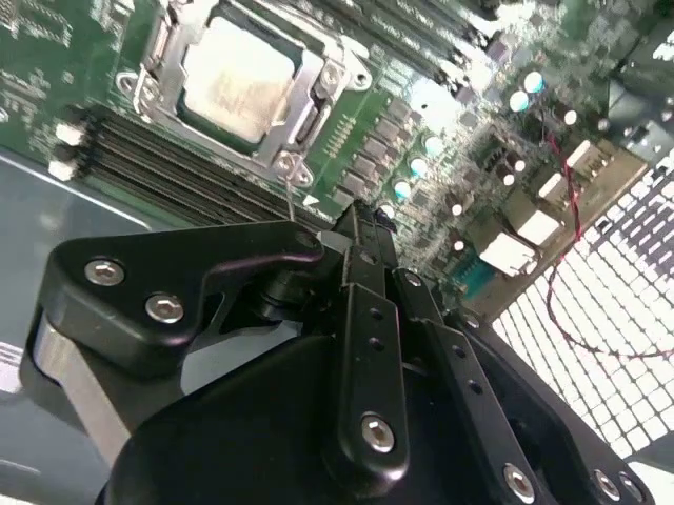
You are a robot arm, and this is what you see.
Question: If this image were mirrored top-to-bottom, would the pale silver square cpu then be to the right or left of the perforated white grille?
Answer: left

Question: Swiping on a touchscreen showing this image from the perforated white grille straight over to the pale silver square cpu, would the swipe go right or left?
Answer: left

